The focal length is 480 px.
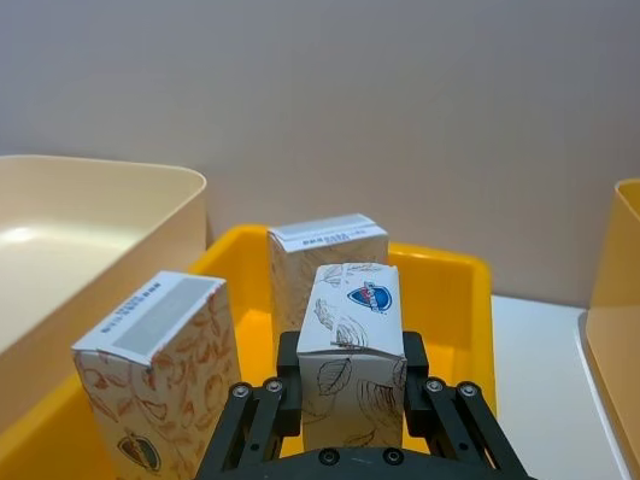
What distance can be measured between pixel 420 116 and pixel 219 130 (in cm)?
17.0

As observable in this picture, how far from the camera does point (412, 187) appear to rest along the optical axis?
15.27 inches

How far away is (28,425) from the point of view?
178 millimetres

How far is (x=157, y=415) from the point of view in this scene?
173 millimetres

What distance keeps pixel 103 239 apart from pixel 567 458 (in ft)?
1.41

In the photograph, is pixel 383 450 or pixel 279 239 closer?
pixel 383 450

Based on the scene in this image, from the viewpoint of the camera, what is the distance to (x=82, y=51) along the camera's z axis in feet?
1.37

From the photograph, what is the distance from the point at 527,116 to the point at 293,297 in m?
0.22

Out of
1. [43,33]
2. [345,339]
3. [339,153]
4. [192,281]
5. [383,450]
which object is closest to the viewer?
[383,450]

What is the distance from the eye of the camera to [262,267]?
0.35 m

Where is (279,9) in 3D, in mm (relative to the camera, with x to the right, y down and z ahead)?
(-30, -172, 357)

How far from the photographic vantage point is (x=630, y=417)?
256 mm

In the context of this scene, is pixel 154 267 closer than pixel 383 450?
No

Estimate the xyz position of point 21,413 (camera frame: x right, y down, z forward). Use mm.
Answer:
(-140, 81, 218)

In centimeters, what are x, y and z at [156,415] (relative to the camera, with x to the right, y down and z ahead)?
(-6.1, 6.5, 17.3)

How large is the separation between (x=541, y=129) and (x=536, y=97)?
24 mm

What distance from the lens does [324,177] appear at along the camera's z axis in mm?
405

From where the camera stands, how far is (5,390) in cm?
20.8

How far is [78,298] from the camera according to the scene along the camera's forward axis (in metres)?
0.25

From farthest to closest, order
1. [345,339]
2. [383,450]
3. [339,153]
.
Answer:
[339,153] > [345,339] > [383,450]

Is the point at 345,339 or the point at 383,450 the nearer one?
the point at 383,450

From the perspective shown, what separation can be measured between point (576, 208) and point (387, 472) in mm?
315

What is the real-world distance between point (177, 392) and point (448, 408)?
0.342 feet
